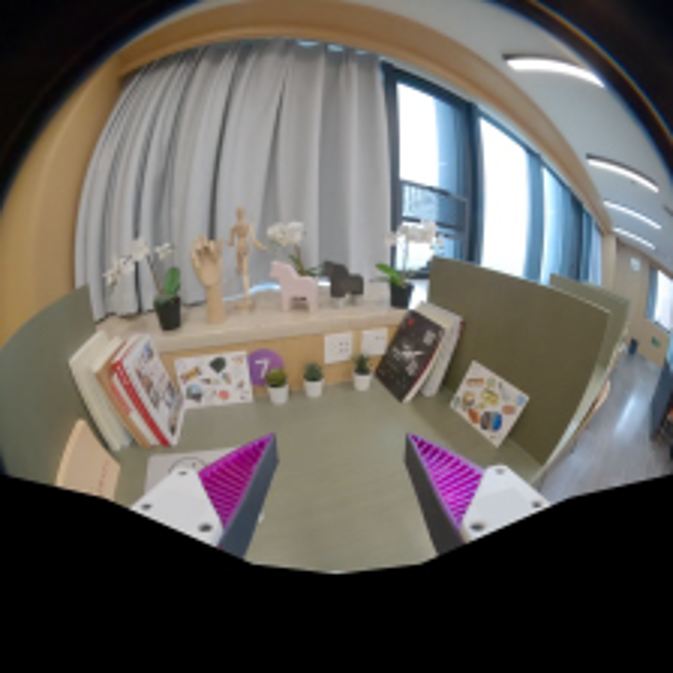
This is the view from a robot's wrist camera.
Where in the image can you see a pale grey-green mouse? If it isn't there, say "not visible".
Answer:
not visible
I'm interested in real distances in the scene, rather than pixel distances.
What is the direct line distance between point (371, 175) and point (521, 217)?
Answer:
159.0 cm
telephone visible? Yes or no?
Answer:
no
